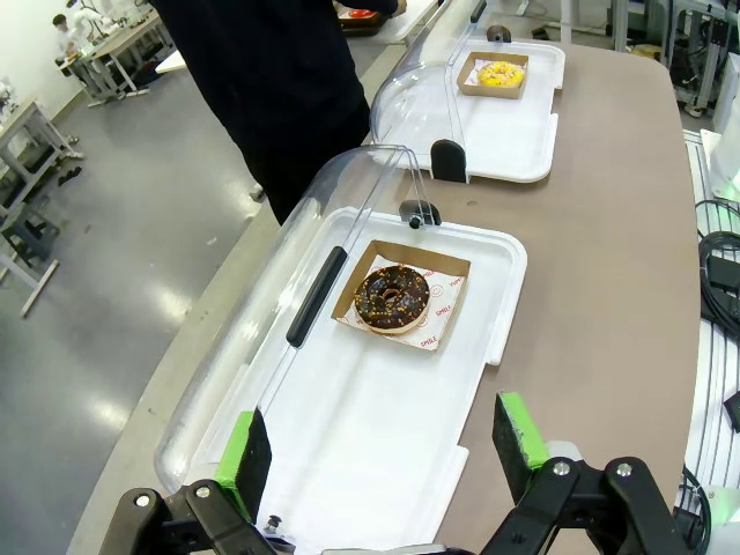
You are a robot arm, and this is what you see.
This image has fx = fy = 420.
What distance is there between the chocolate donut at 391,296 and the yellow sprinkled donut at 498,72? ~536 millimetres
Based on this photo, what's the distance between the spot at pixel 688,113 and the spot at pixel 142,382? I get 3268 millimetres.
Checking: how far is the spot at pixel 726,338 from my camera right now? I'd estimate 516 millimetres.
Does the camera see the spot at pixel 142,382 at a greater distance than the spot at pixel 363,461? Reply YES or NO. YES.
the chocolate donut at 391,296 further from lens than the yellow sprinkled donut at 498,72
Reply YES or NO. NO.
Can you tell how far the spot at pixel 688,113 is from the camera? Approximately 1805 millimetres.
